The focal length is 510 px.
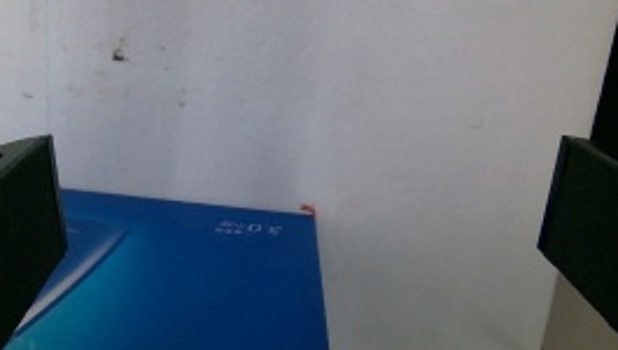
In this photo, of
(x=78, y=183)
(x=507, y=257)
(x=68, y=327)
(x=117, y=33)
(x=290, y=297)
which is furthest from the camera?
(x=507, y=257)

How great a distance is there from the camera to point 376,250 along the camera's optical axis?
0.301 metres

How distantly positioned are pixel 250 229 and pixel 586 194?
0.599 ft

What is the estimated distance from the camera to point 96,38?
0.849 ft

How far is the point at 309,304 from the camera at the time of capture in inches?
7.78

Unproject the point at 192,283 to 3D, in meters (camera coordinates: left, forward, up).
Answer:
(0.046, 0.200, -0.043)

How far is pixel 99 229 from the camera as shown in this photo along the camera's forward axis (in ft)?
0.771

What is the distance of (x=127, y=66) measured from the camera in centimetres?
26.4

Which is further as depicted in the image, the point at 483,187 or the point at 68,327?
the point at 483,187

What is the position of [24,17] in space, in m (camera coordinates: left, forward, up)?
(0.153, 0.254, 0.085)

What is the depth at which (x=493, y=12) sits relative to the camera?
266 millimetres

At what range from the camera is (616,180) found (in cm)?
8.8

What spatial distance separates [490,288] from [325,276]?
9.6cm

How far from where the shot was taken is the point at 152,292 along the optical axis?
0.622 feet

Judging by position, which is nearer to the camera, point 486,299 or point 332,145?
point 332,145

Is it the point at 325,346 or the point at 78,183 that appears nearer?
the point at 325,346

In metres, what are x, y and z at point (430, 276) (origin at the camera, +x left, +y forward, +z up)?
(-0.069, 0.307, -0.058)

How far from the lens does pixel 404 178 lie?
28.9 centimetres

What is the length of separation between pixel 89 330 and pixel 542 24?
254 mm

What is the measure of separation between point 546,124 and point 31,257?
270 mm

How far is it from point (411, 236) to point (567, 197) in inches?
7.96

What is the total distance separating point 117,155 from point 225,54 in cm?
8.4

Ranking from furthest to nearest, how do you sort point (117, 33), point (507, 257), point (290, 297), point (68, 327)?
1. point (507, 257)
2. point (117, 33)
3. point (290, 297)
4. point (68, 327)
